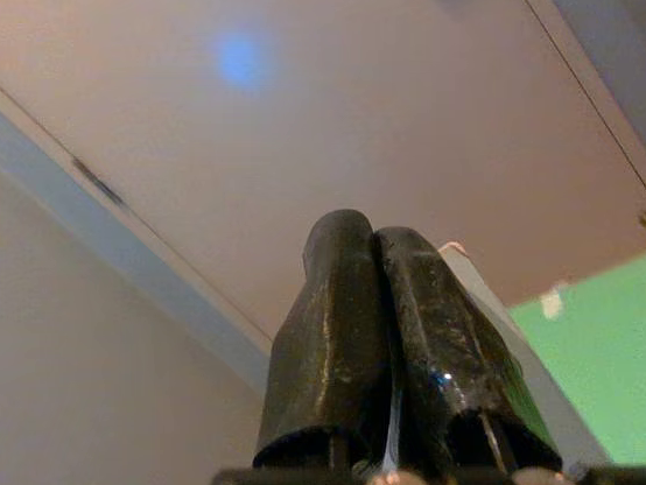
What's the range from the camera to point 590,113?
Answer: About 32 in from the camera.
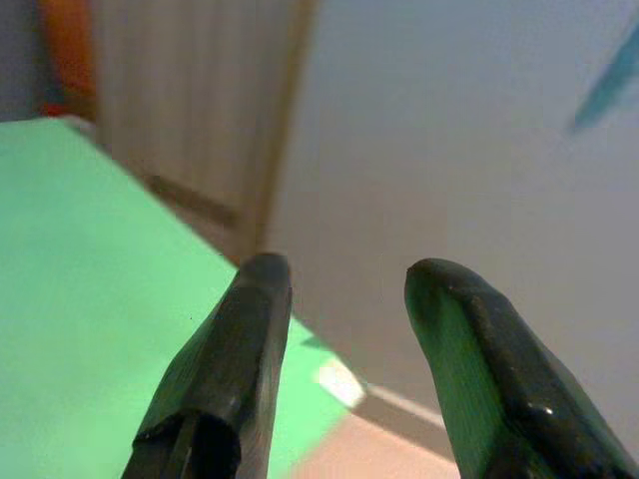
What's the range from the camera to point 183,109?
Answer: About 32 in from the camera.
